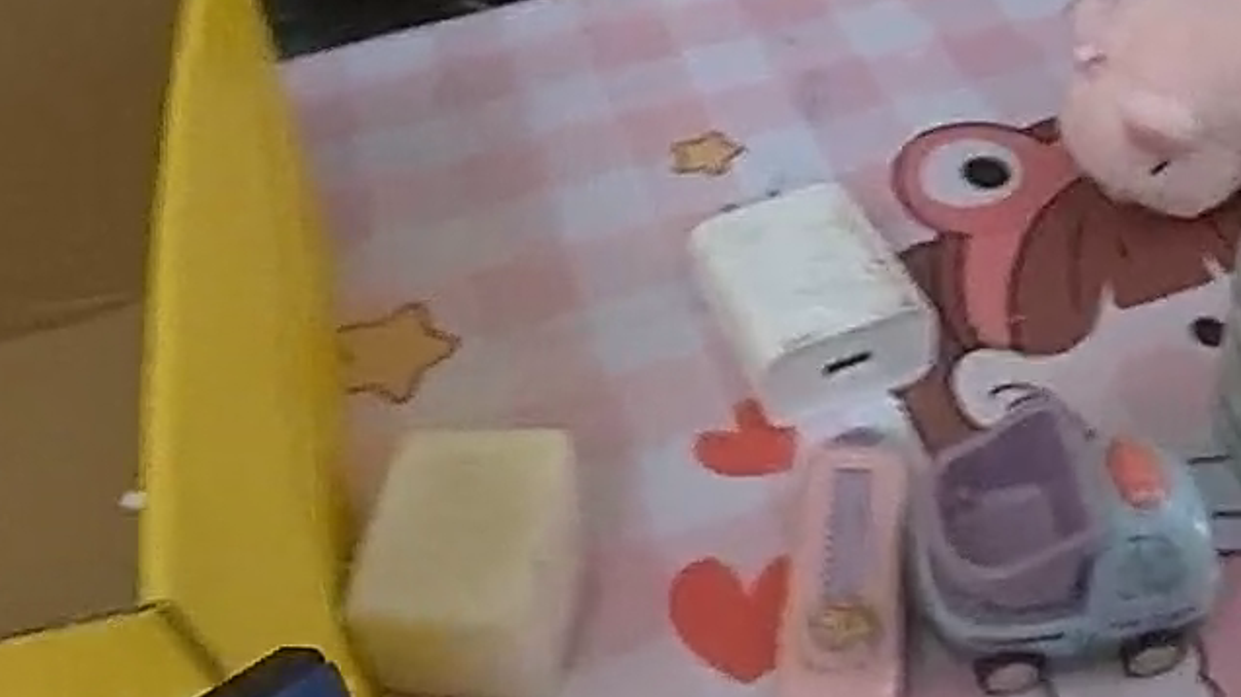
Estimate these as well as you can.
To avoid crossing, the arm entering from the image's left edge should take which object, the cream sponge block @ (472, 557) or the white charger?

the cream sponge block

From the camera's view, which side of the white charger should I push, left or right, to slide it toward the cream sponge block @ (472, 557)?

right

